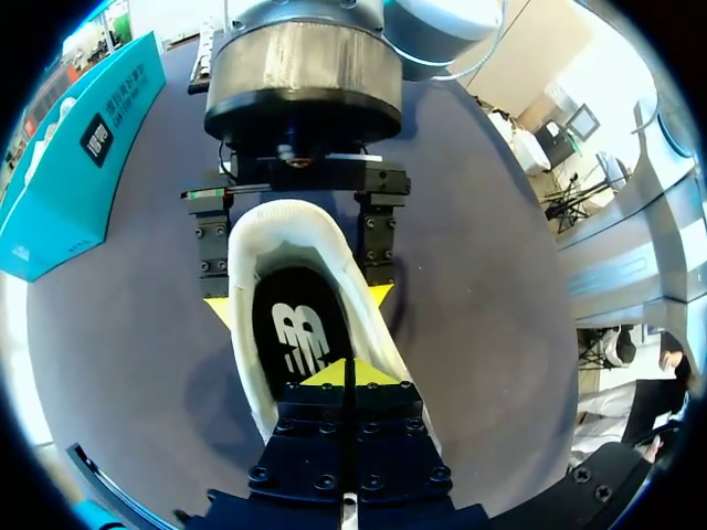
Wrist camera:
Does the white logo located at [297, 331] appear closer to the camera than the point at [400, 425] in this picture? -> No
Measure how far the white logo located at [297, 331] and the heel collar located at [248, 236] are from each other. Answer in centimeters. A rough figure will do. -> 8 cm
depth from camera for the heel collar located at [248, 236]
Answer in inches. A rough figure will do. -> 3 in
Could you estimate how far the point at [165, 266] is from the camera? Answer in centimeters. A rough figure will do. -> 17 cm
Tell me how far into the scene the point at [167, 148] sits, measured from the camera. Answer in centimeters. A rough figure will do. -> 19 cm
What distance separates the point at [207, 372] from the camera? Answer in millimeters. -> 152 mm
